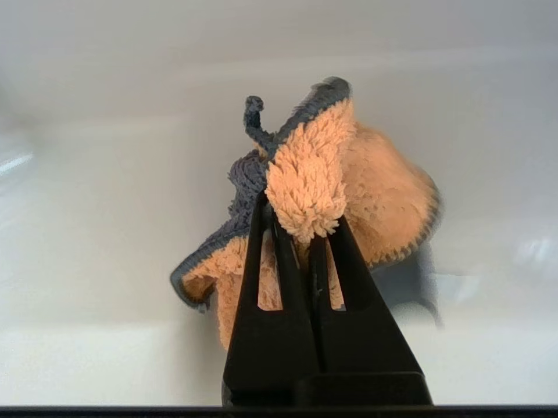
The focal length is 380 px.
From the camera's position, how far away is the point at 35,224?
318 mm

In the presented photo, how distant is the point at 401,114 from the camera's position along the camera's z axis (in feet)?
0.87

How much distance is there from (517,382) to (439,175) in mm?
168

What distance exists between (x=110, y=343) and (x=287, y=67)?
0.25 m

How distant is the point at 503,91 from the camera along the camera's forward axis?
26.8cm

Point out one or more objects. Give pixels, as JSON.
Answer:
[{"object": "towel", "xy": [347, 173]}]

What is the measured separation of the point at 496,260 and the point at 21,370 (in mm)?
374

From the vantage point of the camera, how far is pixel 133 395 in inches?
10.10

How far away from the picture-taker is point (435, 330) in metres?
0.30

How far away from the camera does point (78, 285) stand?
29.4 cm

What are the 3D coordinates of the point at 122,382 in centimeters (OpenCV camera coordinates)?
(-11.2, 12.4, 26.1)

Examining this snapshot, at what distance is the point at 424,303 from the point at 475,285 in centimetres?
4.4

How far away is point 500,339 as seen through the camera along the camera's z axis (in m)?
0.30

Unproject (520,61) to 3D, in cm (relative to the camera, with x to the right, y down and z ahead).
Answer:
(17.2, -10.5, 27.7)

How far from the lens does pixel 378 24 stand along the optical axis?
0.30m
